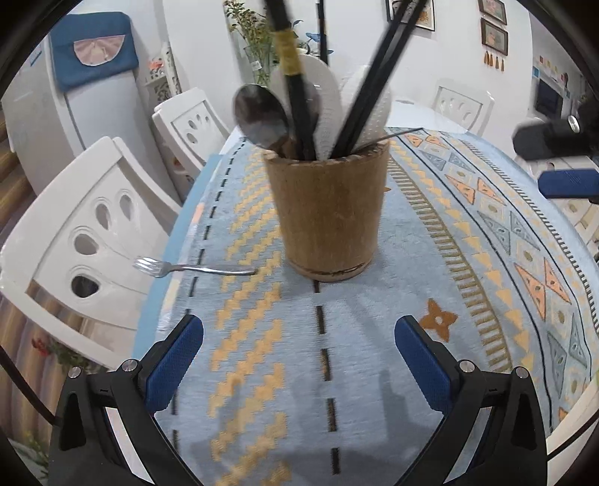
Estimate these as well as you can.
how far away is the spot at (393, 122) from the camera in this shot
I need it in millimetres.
roughly 560 mm

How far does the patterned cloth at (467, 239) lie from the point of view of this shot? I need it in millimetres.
roughly 226 mm

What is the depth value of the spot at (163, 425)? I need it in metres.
roughly 0.125 m

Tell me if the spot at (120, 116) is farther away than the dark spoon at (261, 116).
yep

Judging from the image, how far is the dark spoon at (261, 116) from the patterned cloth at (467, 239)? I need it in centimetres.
roughly 26.3 cm

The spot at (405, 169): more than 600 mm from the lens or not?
nope

